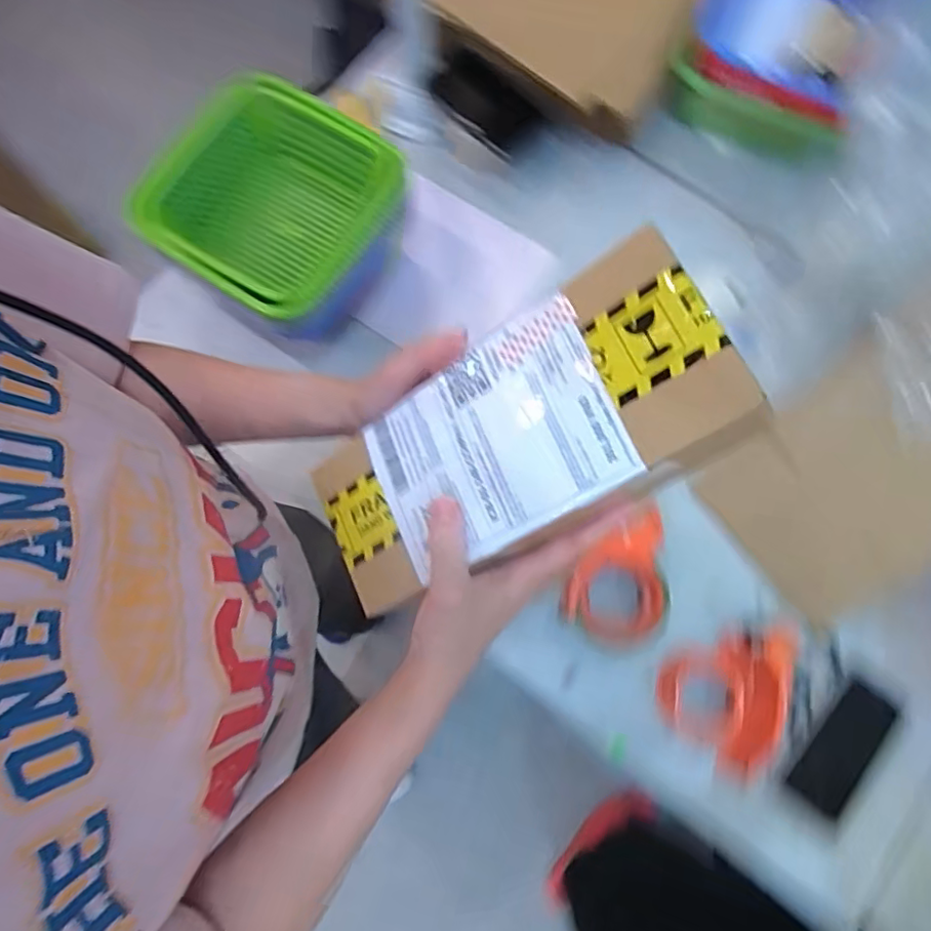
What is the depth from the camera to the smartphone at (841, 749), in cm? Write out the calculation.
Edges: (883, 693), (809, 805)
Actual span parallel to the image plane ≈ 13.3 cm
Apparent span = √((883 - 809)² + (805 - 693)²) = 134 px
Focal length ≈ 600 px
Distance = focal length · actual span / apparent span = 600 · 13.3 / 134 = 59.6 cm
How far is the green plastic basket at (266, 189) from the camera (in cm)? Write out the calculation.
Edges: (176, 137), (380, 271)
Actual span parallel to the image plane ≈ 25.7 cm
Apparent span = √((380 - 176)² + (271 - 137)²) = 244 px
Distance = focal length · actual span / apparent span = 600 · 25.7 / 244 = 63.2 cm
